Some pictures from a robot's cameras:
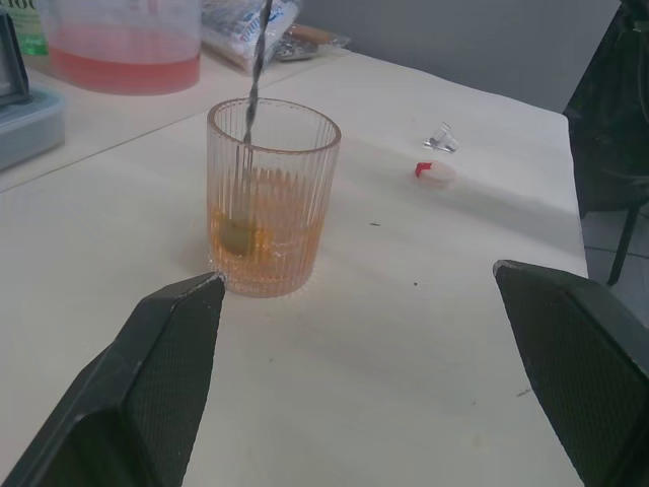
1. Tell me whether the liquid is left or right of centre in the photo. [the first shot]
Left
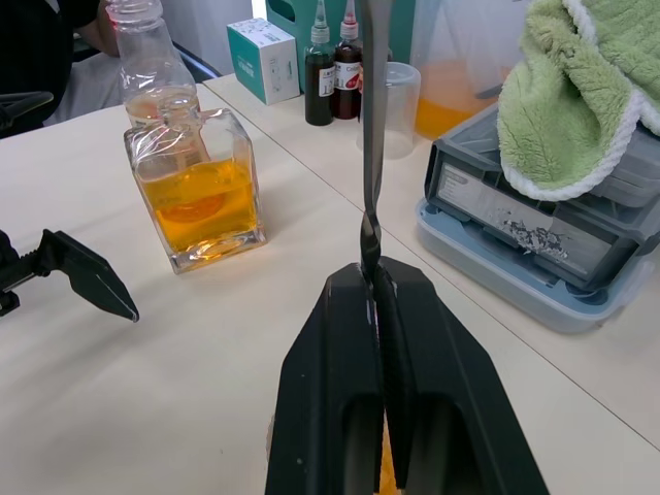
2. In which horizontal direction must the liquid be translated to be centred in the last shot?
Right
